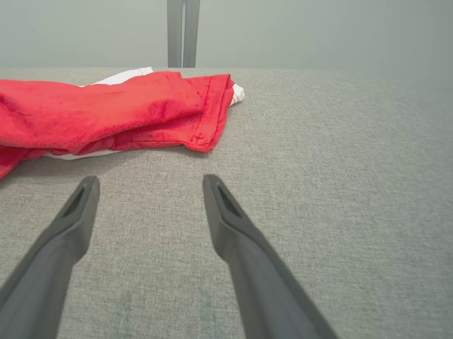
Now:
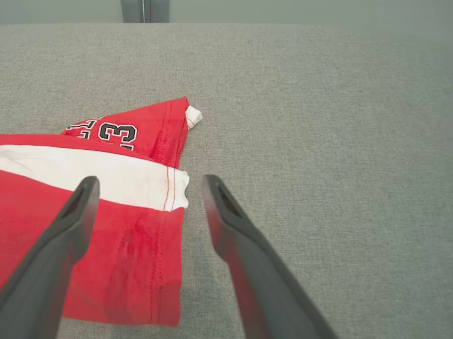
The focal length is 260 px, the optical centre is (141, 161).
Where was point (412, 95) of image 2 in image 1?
[425, 96]
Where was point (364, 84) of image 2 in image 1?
[380, 89]
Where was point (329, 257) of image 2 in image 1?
[383, 187]
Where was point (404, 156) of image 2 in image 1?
[431, 128]
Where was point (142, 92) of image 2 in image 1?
hidden
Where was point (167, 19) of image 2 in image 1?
hidden
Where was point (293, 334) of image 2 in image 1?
on the gripper
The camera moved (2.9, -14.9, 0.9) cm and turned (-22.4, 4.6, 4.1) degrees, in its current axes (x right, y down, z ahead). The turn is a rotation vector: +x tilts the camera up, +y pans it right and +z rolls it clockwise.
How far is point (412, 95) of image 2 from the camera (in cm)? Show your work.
In image 1: (425, 96)
Lens distortion: too large to triangulate
Depth ≈ 26.4 cm
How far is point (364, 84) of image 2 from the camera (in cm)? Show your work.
In image 1: (380, 89)
Lens distortion: too large to triangulate
Depth ≈ 27.1 cm
